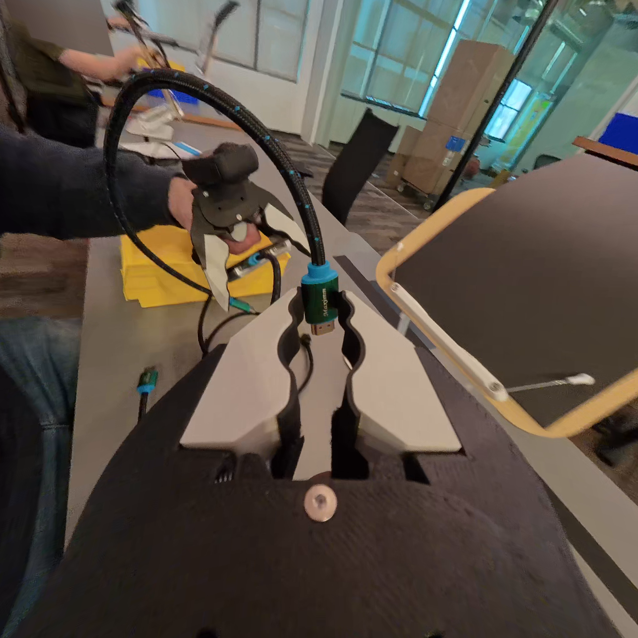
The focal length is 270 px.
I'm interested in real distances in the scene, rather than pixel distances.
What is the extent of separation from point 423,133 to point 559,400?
4.167 metres

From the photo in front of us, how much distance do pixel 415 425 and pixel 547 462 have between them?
0.597 metres

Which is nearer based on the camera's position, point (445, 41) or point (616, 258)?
point (616, 258)

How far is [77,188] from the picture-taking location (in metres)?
0.336

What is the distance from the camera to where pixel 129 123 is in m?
1.225

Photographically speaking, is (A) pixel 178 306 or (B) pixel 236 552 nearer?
(B) pixel 236 552

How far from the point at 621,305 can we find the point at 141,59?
7.591 ft

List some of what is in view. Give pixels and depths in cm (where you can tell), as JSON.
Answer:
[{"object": "wood-rimmed chair", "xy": [431, 221], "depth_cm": 45.5}, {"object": "yellow bin", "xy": [162, 272]}]

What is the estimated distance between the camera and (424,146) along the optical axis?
3.487 meters

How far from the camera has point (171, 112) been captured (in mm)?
1187

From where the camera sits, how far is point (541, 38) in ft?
12.469

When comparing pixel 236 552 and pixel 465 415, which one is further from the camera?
pixel 465 415

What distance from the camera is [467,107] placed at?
2970 millimetres

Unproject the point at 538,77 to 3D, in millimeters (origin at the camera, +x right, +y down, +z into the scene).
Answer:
(3414, -3766, 4170)

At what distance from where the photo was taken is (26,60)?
134.9 cm

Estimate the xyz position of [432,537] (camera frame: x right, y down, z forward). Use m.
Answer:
(0.019, 0.037, 0.045)

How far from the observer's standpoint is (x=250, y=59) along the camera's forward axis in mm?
4017

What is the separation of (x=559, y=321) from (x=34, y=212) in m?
0.665
